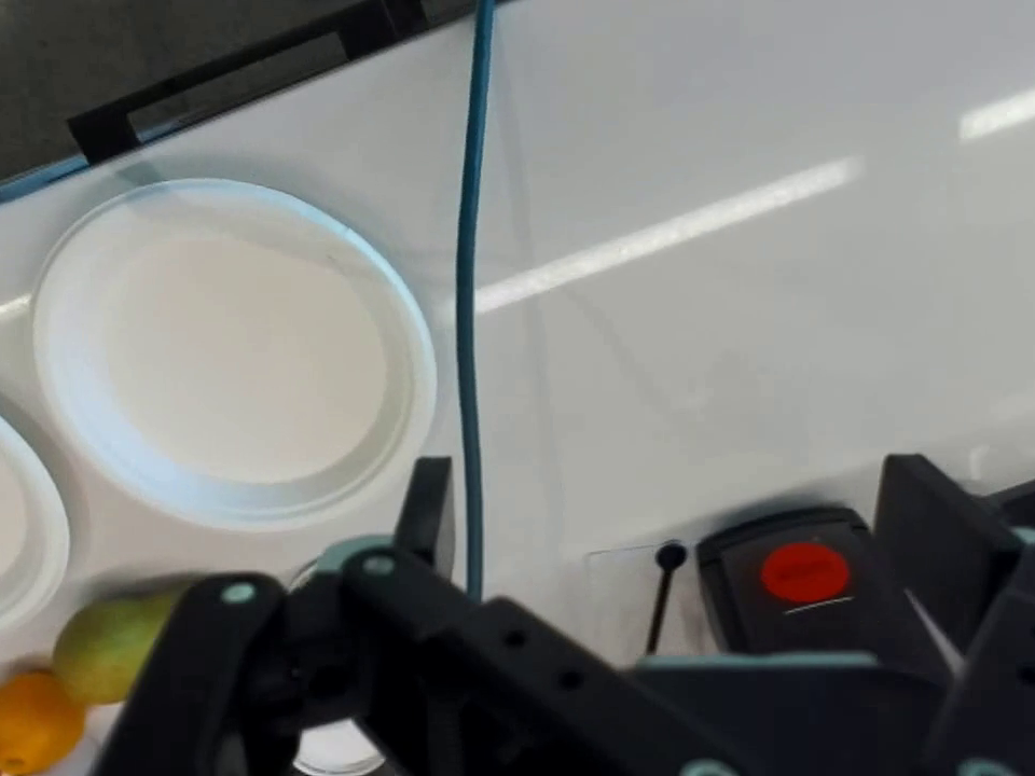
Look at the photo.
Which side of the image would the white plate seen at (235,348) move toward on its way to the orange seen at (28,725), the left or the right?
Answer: left
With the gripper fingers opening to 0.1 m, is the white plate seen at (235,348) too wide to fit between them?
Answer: yes
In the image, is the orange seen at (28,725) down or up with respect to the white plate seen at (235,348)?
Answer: down
